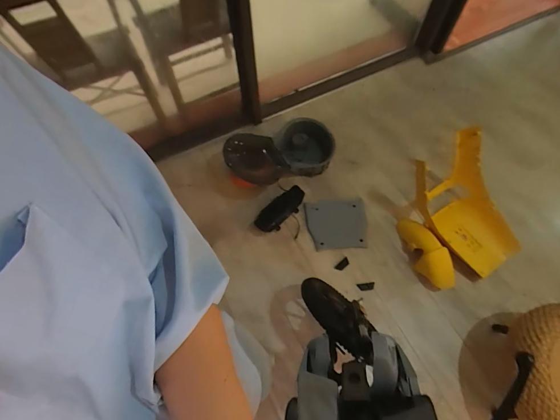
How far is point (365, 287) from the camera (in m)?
1.43
